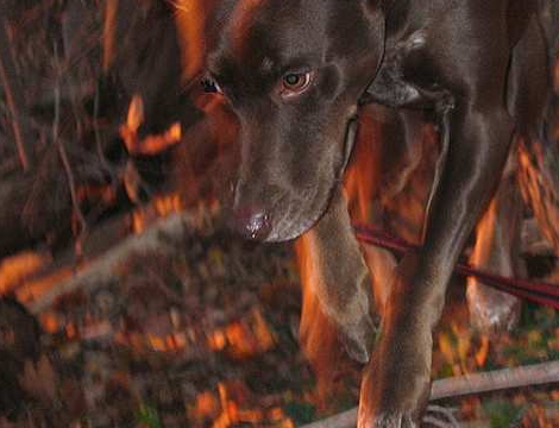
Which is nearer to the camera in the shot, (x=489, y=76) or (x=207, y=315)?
(x=489, y=76)

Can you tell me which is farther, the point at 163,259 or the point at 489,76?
the point at 163,259

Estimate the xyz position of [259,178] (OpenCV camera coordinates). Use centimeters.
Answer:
(-5, -9, 302)

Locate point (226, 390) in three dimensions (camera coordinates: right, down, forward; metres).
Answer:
(-0.20, 0.66, 4.50)

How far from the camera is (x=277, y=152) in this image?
3.03 m

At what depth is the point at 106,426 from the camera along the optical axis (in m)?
4.39

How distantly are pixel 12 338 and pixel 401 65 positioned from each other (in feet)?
7.10

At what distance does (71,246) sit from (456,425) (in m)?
2.90

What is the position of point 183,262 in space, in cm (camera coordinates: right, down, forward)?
(-44, 22, 558)

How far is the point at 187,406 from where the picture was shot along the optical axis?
4.46m

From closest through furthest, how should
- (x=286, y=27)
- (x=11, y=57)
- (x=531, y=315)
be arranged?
1. (x=286, y=27)
2. (x=531, y=315)
3. (x=11, y=57)

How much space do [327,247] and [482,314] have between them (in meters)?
1.22

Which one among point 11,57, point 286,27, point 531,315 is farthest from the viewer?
point 11,57

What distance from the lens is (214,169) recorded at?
590cm

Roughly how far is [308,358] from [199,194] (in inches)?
79.7

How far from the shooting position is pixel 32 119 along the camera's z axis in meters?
5.77

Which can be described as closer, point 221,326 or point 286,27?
point 286,27

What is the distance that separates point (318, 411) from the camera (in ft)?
13.0

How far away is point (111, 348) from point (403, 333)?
2.25m

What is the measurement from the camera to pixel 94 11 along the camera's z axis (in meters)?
6.03

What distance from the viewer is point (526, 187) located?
444 centimetres

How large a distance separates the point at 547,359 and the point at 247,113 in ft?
5.20

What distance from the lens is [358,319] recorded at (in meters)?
3.44
